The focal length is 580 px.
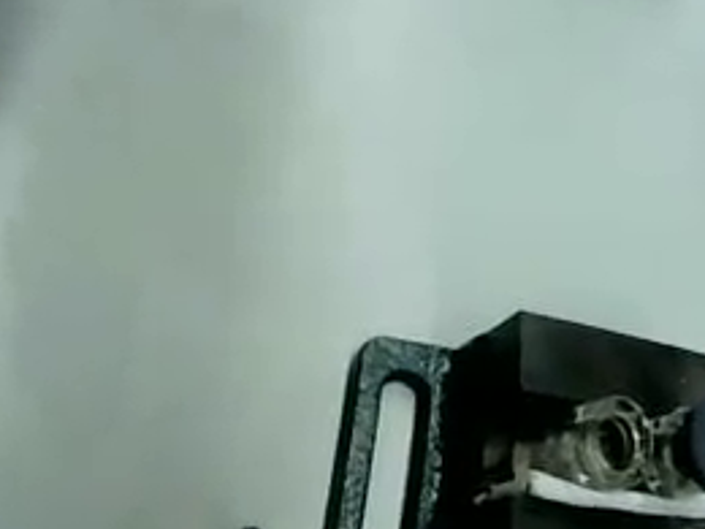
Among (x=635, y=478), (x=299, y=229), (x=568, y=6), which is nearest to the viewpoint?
(x=635, y=478)

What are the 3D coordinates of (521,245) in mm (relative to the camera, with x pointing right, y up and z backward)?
(58, 7, -191)

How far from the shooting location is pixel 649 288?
0.647 ft

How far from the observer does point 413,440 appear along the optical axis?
0.494 ft

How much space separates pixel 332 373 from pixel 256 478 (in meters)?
0.036

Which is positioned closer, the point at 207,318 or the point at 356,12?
the point at 207,318

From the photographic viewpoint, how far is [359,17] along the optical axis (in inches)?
9.15

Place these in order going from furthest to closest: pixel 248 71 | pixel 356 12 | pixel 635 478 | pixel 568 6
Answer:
pixel 568 6 > pixel 356 12 > pixel 248 71 > pixel 635 478

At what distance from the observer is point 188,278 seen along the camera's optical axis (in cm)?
15.9

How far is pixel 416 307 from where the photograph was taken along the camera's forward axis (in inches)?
6.72

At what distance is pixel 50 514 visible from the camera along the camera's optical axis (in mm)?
120

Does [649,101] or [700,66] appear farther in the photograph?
[700,66]

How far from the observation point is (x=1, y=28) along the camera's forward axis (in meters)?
0.195

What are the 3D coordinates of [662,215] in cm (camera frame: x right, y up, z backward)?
(13.3, 2.1, -21.8)

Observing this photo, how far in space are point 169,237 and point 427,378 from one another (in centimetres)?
8.5

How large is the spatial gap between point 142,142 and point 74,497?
0.376 feet

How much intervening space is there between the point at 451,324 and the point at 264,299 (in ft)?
0.184

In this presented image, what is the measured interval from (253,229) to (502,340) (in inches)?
3.19

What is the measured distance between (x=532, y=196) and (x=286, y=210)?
0.091 m

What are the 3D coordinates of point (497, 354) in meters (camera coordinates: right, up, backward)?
(0.035, -0.021, -0.134)

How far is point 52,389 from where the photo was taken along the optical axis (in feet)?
0.443

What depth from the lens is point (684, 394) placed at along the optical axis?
127 mm
